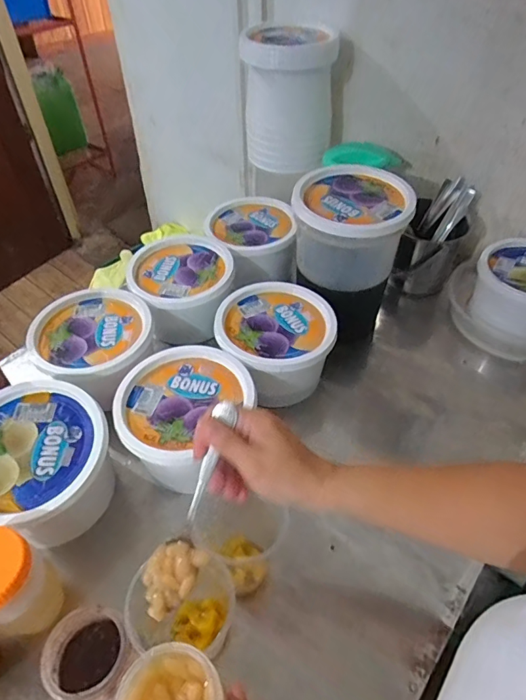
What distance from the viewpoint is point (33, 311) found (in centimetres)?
232.7

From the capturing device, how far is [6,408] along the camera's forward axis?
561 mm

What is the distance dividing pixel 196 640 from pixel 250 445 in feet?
0.763

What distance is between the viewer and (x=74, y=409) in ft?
1.831

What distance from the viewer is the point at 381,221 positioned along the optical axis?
0.647 metres

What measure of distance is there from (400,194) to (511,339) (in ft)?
1.045

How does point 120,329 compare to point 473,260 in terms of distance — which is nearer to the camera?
point 120,329

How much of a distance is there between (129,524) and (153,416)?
6.20 inches

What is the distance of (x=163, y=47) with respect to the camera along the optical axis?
1199 mm

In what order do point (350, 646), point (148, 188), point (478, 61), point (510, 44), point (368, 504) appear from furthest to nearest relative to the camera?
point (148, 188), point (478, 61), point (510, 44), point (350, 646), point (368, 504)

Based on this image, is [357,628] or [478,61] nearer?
[357,628]

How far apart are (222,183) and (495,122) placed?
80.3cm

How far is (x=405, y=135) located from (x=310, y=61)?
0.786ft

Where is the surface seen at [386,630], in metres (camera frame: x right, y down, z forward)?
(0.141, 0.322, 0.530)

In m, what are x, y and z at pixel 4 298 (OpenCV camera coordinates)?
(-1.319, -0.265, 2.362)

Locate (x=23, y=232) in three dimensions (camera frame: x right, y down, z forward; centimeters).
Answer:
(-123.4, -60.6, 238.5)

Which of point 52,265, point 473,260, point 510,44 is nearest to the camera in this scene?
point 510,44

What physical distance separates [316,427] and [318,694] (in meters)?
0.331

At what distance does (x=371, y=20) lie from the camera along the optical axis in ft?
3.015

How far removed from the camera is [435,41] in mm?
859

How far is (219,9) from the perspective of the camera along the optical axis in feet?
3.312

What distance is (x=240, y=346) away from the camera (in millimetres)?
637

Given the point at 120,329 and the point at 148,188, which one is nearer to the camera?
the point at 120,329
